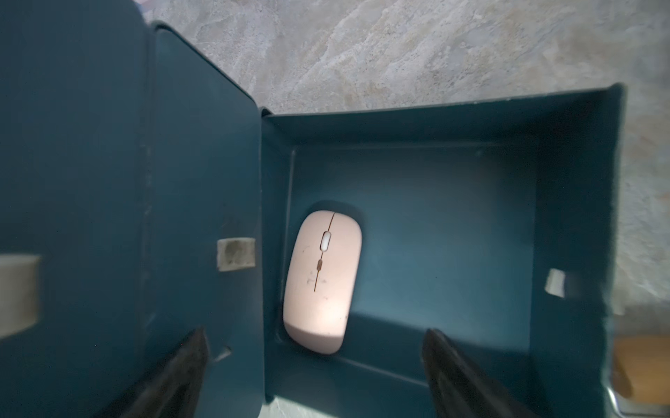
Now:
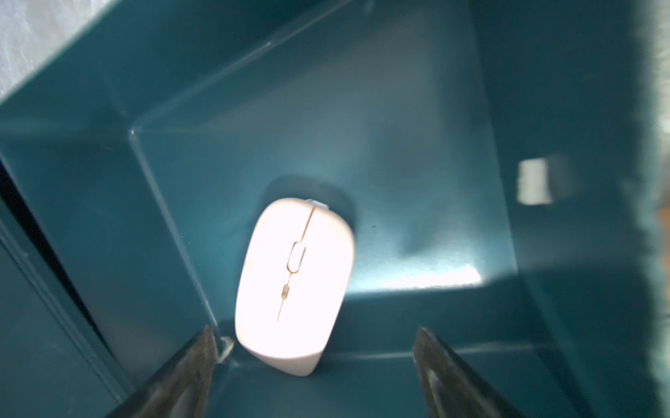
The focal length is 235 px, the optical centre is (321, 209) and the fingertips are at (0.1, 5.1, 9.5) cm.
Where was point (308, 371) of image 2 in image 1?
[329, 350]
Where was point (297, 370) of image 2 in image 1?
[320, 348]
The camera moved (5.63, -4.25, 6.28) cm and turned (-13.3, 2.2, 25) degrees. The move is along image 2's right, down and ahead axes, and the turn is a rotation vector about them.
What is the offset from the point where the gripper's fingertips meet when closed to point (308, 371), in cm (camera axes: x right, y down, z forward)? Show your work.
In image 1: (329, 350)
Lens distortion: small
With the camera's turn undone = (329, 350) rotated by (13.3, -2.2, -25) degrees = (362, 272)
Parallax in y = 272 − 371 = -99 px
Pixels from centre = 272 − 209 = 63 px
Depth = (focal length × move down − pixels from centre × move ahead) ÷ parallax = (235 × (-4.25) − 63 × 6.28) ÷ (-99) = (-998.75 − 395.64) ÷ (-99) = -1394.39 ÷ (-99) = 14.1 cm
Right of the camera ≈ -0.8 cm
Down from the camera ≈ 9.1 cm
Offset = (right, down, depth) − fingertips = (-0.8, 9.1, 14.1) − (0.1, 5.1, 9.5) = (-0.9, 4.0, 4.6) cm
Between the fingers? no
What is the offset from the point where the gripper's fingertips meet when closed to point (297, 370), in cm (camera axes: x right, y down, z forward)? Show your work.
In image 1: (320, 348)
Lens distortion: small
With the camera's turn undone = (320, 348) rotated by (13.3, -2.2, -25) degrees = (354, 274)
Parallax in y = 274 − 370 = -96 px
Pixels from centre = 274 − 209 = 65 px
Depth = (focal length × move down − pixels from centre × move ahead) ÷ parallax = (235 × (-4.25) − 65 × 6.28) ÷ (-96) = (-998.75 − 408.2) ÷ (-96) = -1406.95 ÷ (-96) = 14.7 cm
Right of the camera ≈ -1.5 cm
Down from the camera ≈ 9.4 cm
Offset = (right, down, depth) − fingertips = (-1.5, 9.4, 14.7) − (0.1, 5.1, 9.5) = (-1.6, 4.3, 5.2) cm
Between the fingers? no
